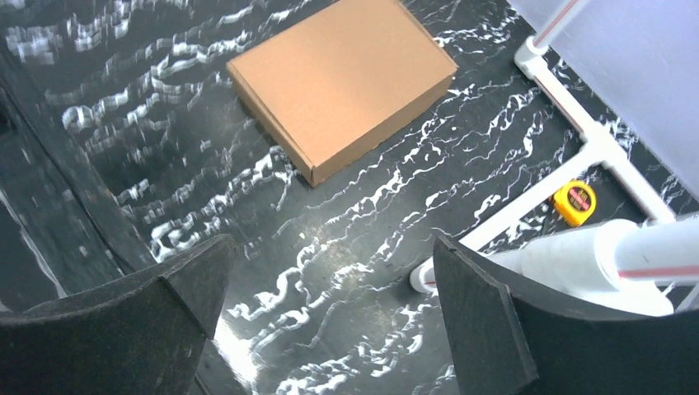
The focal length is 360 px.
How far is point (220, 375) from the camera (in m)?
0.416
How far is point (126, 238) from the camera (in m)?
0.444
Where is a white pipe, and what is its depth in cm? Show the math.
Location: (656, 254)
Edges: (656, 225), (656, 281)
Apparent size = 281 - 225 = 56 px
Actual size ≈ 2.3 cm
Distance from the camera = focal length × actual size / apparent size = 360 × 2.3 / 56 = 14.8 cm
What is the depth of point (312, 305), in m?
0.450
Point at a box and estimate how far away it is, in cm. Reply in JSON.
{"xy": [335, 82], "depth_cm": 46.9}
